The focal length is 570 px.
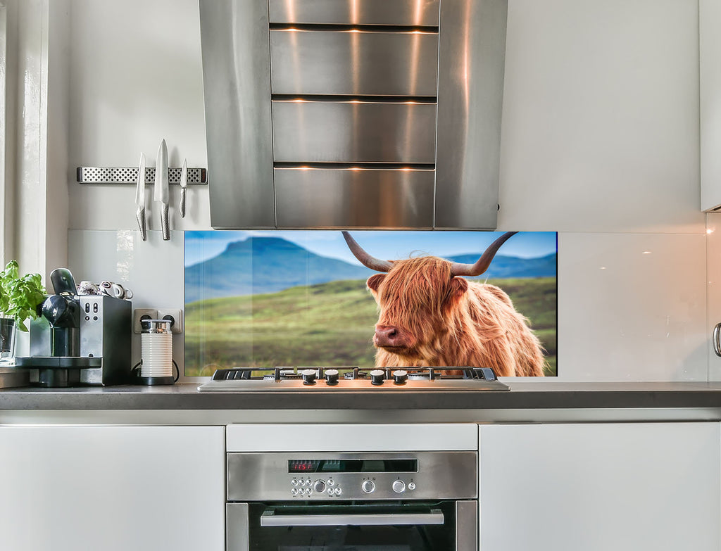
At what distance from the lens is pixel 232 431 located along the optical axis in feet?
4.91

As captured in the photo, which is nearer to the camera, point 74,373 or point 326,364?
point 74,373

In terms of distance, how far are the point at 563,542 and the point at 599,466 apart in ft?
0.72

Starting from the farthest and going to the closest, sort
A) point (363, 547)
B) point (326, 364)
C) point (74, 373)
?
point (326, 364) > point (74, 373) > point (363, 547)

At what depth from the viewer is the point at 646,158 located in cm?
214

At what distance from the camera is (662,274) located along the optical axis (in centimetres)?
214

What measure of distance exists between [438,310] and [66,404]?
1231 mm

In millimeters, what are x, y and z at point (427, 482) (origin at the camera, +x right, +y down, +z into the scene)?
(172, 534, 1481)

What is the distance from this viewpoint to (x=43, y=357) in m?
1.69

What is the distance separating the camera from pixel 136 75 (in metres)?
2.11

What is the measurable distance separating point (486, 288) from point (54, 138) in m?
1.62

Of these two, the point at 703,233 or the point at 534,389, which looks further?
the point at 703,233

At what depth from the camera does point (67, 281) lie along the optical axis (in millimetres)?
1817

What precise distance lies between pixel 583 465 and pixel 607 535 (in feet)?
0.64

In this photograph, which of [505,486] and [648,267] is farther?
[648,267]

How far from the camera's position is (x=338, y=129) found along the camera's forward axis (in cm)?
192

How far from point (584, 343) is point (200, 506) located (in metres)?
1.43

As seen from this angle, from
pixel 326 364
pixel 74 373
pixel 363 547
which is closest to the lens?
pixel 363 547

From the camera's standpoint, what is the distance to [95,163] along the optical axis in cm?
209

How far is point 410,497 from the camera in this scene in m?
1.47

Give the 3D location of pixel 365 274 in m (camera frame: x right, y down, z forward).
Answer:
(0.02, -0.01, 2.12)

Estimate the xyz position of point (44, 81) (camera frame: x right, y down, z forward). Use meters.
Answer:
(-1.08, -0.66, 1.96)

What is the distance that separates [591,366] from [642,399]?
22.7 inches
